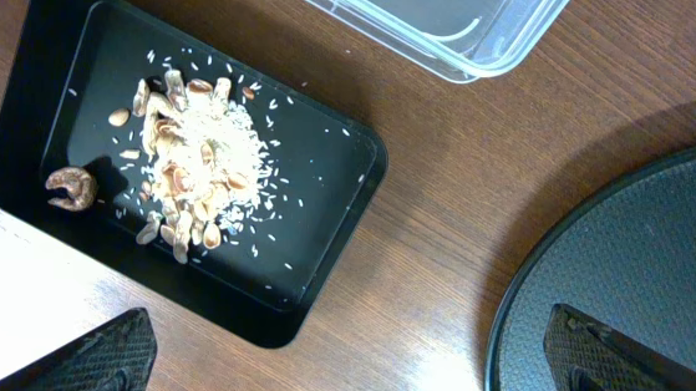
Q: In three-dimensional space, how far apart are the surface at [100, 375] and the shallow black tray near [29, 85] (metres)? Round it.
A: around 0.31m
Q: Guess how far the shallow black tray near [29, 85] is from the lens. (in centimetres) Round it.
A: around 30cm
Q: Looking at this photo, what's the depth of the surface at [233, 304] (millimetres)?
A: around 337mm
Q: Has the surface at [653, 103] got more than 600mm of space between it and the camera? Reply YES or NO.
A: NO
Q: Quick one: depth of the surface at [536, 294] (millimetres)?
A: around 313mm
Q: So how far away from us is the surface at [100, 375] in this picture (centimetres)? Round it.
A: around 8cm
